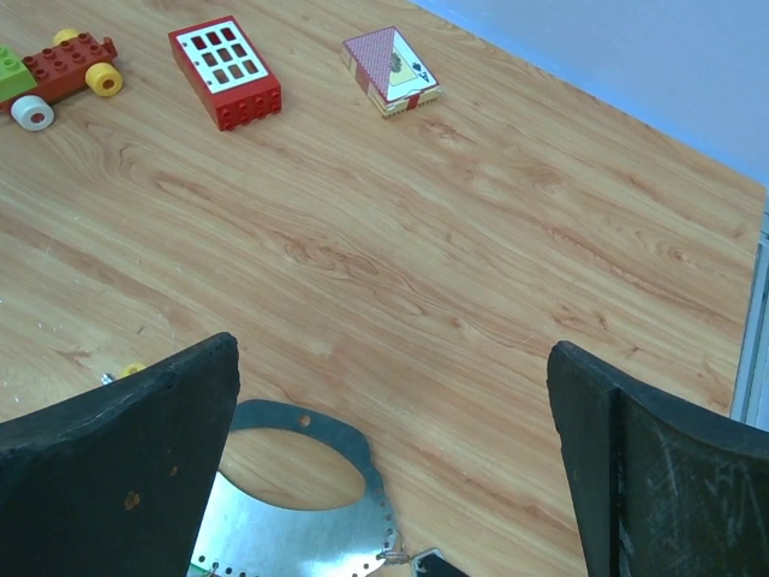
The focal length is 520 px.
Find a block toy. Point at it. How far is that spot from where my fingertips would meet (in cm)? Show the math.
Where the fingertips would meet: at (392, 348), depth ≈ 14.9 cm
Block toy: at (232, 78), depth ≈ 46.0 cm
Ahead = object depth − fingertip depth = 46.0 − 14.9 = 31.1 cm
Right of the fingertips ≈ -15.6 cm
Down from the fingertips ≈ -20.4 cm
Distance = √(ahead² + right² + down²) = √(31.1² + (-15.6)² + (-20.4)²) = 40.3 cm
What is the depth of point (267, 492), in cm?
36.7
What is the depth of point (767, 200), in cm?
59.3
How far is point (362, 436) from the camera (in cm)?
38.9
